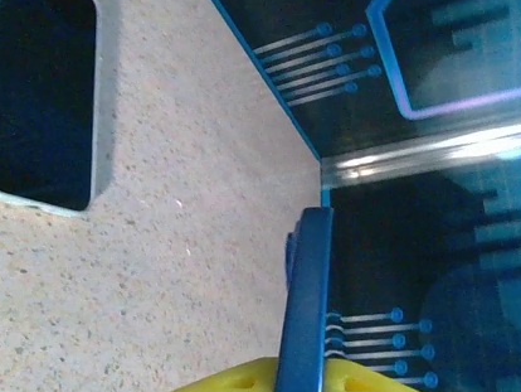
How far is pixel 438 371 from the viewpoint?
2.093 feet

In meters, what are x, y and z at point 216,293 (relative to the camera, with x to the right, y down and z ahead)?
(-0.038, 0.084, 0.424)

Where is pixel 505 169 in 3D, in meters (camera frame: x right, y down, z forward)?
(0.377, -0.041, 0.729)

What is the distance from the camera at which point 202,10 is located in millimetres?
498

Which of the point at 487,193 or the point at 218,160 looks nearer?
the point at 218,160

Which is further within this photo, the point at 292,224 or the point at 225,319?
the point at 292,224

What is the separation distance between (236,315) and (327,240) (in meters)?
0.37

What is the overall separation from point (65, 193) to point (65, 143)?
2.9 centimetres

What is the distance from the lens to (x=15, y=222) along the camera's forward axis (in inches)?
10.17

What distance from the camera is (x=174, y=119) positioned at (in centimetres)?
41.7

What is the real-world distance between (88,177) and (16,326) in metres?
0.09

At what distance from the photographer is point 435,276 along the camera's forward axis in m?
0.70

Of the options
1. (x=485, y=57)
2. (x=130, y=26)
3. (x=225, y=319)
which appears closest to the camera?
(x=130, y=26)

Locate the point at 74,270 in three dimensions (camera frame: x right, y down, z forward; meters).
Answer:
(-0.106, 0.043, 0.287)

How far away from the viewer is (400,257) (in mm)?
740

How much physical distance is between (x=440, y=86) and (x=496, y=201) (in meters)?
0.19

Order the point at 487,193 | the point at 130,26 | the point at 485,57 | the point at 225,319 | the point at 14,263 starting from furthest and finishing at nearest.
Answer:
the point at 487,193, the point at 485,57, the point at 225,319, the point at 130,26, the point at 14,263

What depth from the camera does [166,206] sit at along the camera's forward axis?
0.38 meters

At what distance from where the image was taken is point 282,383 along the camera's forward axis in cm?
7.4

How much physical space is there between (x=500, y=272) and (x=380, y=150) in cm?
26.9

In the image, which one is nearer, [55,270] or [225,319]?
[55,270]

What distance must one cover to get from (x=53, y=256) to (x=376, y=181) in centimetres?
63.0

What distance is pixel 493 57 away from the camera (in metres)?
0.62
